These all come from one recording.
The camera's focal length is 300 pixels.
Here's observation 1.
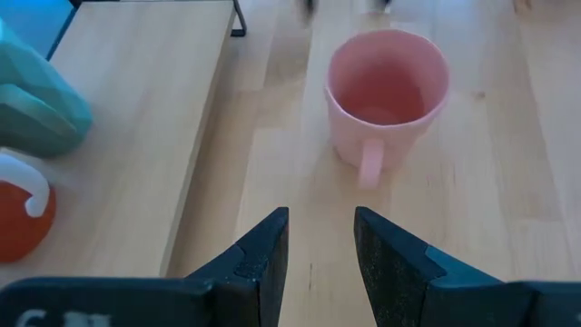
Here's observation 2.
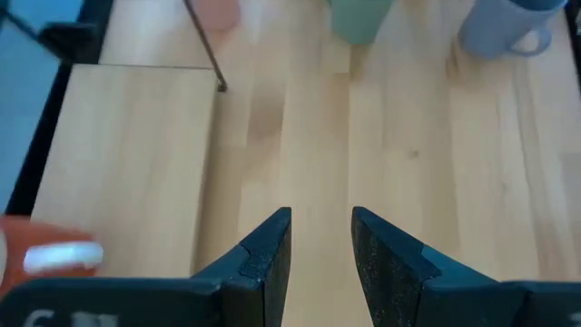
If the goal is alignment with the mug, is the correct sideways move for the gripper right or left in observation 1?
right
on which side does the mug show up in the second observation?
right
